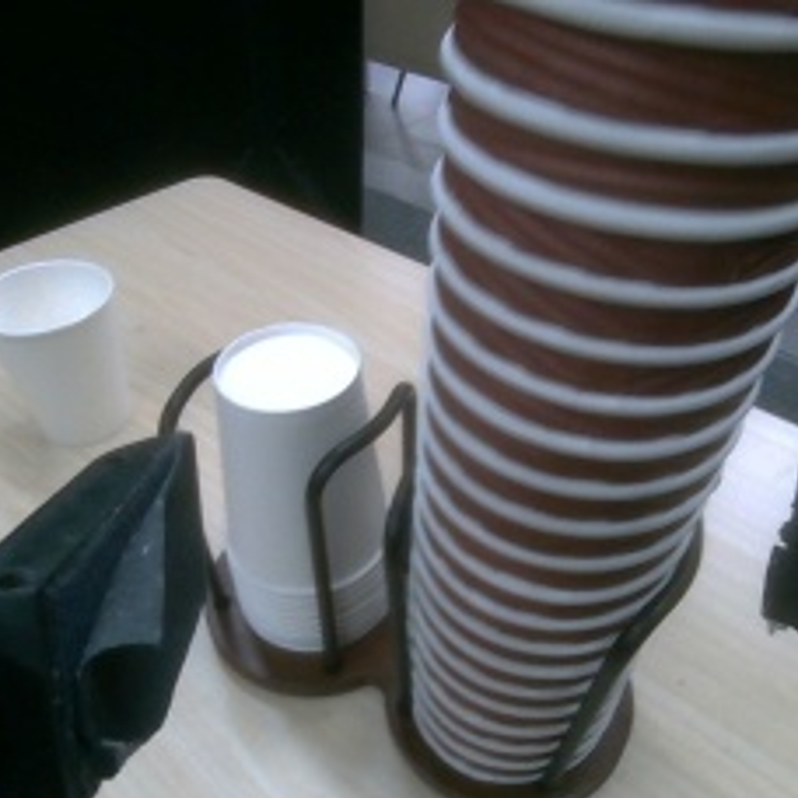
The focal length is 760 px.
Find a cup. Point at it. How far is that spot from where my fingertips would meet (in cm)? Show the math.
Where the fingertips would meet: pixel (482, 464), depth ≈ 11.2 cm
Cup: pixel (43, 306), depth ≈ 44.7 cm
Ahead = object depth - fingertip depth = 44.7 - 11.2 = 33.5 cm
Right of the fingertips ≈ -23.2 cm
Down from the fingertips ≈ -7.3 cm
Distance = sqrt(ahead^2 + right^2 + down^2) = sqrt(33.5^2 + (-23.2)^2 + (-7.3)^2) = 41.4 cm
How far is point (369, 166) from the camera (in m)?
2.446
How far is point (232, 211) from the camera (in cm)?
69.7
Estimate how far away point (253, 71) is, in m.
1.449
